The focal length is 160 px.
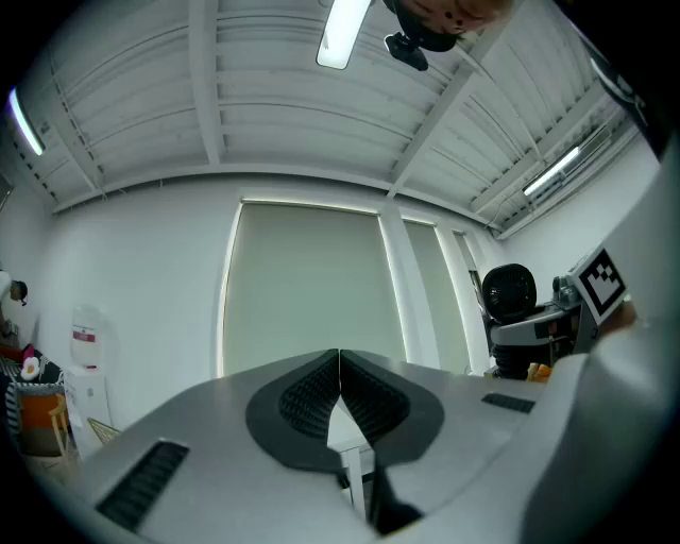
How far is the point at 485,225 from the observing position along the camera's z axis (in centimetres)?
295.5

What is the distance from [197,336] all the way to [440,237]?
3.120m

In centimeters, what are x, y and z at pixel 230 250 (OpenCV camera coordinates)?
(-96.9, -19.0, 124.1)

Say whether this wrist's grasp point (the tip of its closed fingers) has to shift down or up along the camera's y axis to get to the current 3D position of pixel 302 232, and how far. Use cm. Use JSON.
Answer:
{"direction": "up", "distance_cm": 45.6}

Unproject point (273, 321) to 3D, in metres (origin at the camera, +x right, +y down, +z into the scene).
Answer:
(-0.530, 0.394, 1.188)

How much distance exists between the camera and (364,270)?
1.647 meters

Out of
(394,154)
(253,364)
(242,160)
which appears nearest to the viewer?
(253,364)

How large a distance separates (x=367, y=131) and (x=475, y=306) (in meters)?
2.526

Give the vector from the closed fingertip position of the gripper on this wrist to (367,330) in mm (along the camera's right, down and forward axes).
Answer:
(235, 490, 1300)

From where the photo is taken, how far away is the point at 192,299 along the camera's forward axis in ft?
2.912

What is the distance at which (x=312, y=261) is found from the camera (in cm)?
148.9

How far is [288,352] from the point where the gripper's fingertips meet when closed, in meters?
1.245

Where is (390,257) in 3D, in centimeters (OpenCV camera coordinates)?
(57.0, -16.3, 178.2)

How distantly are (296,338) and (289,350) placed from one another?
0.355ft

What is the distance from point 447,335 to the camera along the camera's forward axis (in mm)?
1700

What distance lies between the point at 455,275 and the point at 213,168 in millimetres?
3215

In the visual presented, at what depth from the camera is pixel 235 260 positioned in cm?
125.0

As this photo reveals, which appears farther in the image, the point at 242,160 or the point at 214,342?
the point at 242,160

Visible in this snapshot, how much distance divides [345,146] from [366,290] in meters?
1.519

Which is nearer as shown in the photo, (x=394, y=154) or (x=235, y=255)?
(x=235, y=255)

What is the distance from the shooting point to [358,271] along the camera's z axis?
1.614m

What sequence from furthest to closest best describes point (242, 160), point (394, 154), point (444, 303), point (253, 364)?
point (444, 303), point (394, 154), point (242, 160), point (253, 364)

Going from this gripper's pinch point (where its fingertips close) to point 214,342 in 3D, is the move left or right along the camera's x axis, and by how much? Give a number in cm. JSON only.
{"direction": "left", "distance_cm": 86.8}

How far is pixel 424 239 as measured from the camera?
2.175 meters

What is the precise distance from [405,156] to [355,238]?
1.140 metres

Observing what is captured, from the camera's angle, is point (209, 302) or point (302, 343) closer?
point (209, 302)

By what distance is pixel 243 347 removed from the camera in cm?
103.7
